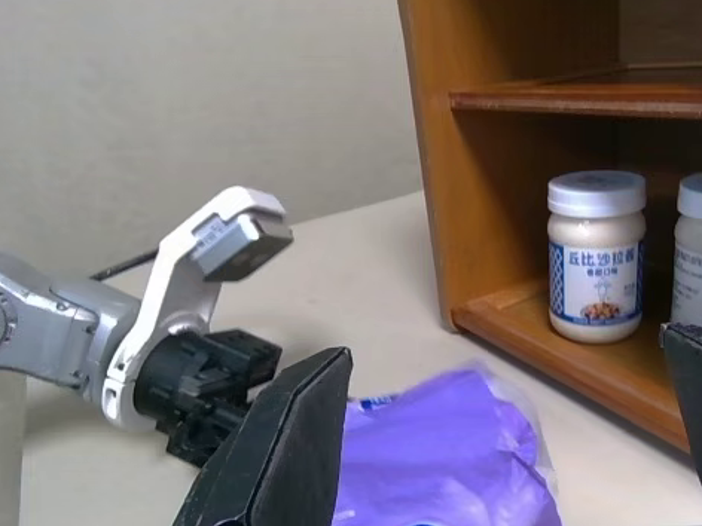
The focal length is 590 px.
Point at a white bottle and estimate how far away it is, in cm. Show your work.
Pixel: (597, 223)
Edges: (596, 171), (596, 342)
Size in the image = 342 - 171 = 171 px
Physical size ~ 9.9 cm
Depth = focal length * physical size / size in the image = 590 * 9.9 / 171 = 34.2 cm
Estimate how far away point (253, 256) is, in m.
0.283
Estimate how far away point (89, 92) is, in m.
0.810
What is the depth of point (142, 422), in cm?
29.3
